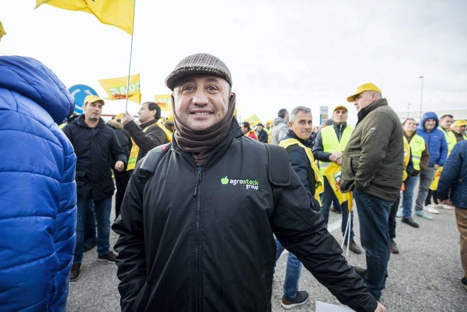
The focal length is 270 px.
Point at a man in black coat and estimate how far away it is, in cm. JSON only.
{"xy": [94, 176], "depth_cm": 249.8}
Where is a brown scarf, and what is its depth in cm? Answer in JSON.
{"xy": [204, 136], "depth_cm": 114.1}
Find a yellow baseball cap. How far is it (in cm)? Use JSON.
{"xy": [362, 89], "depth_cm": 226.8}
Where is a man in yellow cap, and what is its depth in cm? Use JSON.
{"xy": [373, 177], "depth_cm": 204.9}
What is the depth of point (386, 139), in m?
1.992
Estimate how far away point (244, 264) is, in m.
1.065
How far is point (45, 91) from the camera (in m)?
0.979
